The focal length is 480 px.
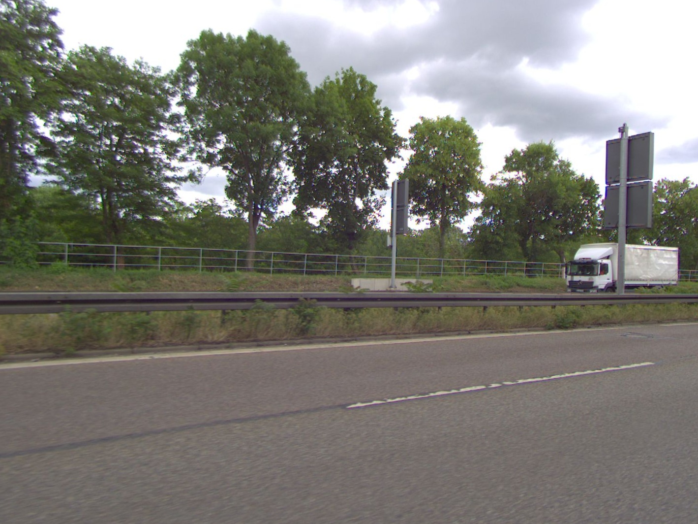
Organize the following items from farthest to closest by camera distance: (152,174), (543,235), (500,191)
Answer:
1. (543,235)
2. (500,191)
3. (152,174)

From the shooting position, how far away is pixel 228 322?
8688 mm

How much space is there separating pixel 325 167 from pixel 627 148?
84.0ft

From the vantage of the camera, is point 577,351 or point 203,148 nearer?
point 577,351

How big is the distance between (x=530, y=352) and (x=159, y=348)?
625 centimetres

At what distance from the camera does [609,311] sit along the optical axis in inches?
555

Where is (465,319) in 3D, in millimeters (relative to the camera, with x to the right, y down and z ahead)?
(2746, 1302, 11447)

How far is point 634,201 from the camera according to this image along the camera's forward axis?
16448 mm

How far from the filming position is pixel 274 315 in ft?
30.2

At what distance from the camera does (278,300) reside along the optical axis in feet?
30.7

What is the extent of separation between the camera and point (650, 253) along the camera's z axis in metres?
33.1

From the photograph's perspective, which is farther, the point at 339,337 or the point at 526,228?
the point at 526,228

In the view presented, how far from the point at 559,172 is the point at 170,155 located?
31745 mm

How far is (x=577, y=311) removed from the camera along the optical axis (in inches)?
522

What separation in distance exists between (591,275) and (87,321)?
30950 millimetres

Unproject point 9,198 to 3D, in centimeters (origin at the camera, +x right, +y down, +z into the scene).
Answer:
(-1970, -352, 2816)

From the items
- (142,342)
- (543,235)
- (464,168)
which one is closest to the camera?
(142,342)

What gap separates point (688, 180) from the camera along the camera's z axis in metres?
52.4

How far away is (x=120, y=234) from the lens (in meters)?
27.5

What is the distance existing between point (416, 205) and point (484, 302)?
29537 mm

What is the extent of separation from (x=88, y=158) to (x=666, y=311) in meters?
29.7

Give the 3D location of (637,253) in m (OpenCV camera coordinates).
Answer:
(19.24, -0.55, 32.24)

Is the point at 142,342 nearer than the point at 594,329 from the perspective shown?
Yes
